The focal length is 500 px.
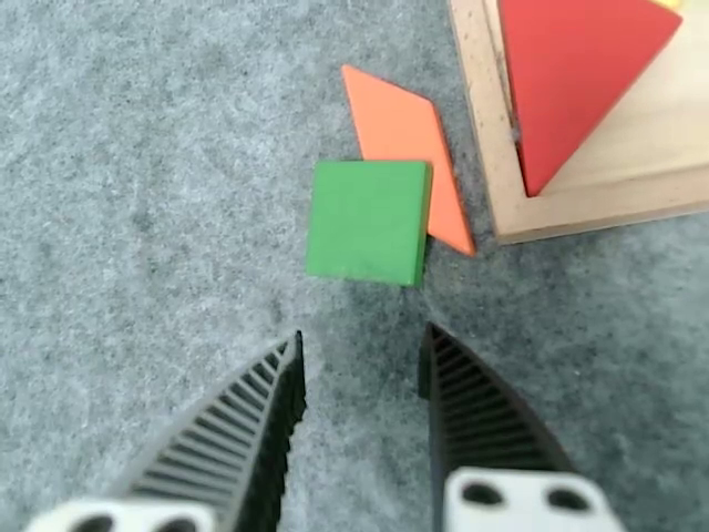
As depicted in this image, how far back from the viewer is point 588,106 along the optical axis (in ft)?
0.447

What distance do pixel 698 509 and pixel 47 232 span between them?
0.215m

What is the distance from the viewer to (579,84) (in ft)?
0.451

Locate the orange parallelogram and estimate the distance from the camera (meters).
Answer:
[404, 155], 0.151 meters

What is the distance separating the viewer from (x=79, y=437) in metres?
0.161

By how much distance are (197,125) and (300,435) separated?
4.37 inches

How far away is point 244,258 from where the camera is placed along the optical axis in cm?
16.2

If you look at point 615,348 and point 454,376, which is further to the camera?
point 615,348

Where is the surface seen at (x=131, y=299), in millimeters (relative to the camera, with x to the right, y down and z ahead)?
(-73, 10, 168)

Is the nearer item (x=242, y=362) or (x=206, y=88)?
(x=242, y=362)

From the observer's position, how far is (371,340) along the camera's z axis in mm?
146

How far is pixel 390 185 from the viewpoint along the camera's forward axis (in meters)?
0.144

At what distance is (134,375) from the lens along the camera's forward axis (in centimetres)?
16.1

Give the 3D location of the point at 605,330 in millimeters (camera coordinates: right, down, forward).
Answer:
(67, 16, 133)

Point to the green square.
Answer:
(368, 222)

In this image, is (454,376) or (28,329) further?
(28,329)

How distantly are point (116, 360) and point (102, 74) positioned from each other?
0.109m

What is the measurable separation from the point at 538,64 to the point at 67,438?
18.4cm

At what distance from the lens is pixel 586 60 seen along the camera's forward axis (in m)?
0.138
